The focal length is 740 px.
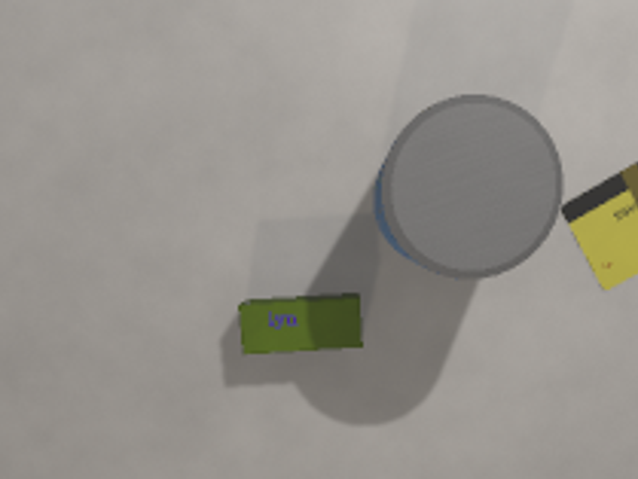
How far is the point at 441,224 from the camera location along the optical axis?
0.303 m

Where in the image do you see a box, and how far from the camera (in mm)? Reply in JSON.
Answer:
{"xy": [300, 324], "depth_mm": 386}

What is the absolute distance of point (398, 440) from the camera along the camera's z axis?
1.358 feet

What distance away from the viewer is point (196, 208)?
418 millimetres

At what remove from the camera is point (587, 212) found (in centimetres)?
40.8

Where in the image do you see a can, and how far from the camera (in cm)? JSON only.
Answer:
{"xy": [468, 187], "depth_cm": 30.2}
